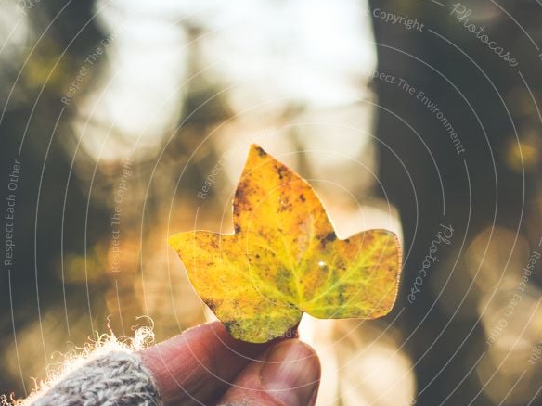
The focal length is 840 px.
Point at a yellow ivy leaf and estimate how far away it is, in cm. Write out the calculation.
Position in the image: (286, 259)
Edges: (171, 236), (397, 281)
Span in pixels = sqrt((397 - 171)^2 + (281 - 236)^2) = 230 px
Real span: about 6.6 cm
Distance = focal length * real span / span in pixels = 840 * 6.6 / 230 = 24.1 cm
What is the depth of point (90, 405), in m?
0.23
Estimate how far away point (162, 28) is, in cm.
31.9
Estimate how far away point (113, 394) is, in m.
0.23
